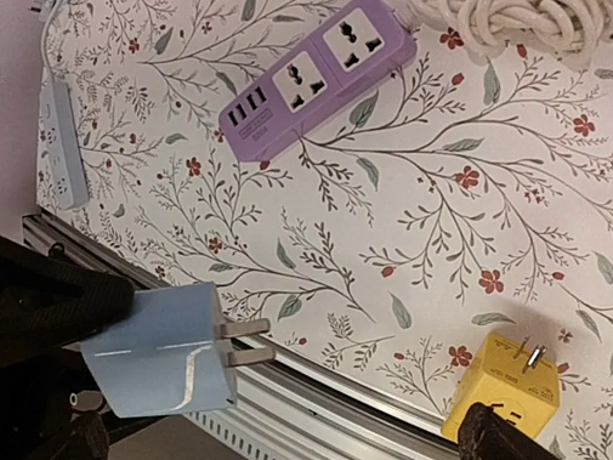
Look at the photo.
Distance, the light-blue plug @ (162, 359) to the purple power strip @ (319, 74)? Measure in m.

That's roughly 0.222 meters.

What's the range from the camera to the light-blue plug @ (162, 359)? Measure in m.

Somewhere near 0.110 meters.

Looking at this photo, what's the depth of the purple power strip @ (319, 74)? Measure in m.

Close to 0.271 meters.

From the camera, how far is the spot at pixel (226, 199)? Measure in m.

0.369 meters.

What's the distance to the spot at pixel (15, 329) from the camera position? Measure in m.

Approximately 0.095 meters.

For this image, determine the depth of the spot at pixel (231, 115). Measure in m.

0.313 meters, roughly.

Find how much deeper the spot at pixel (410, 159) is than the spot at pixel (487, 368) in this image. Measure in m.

Around 0.055 meters, I think.

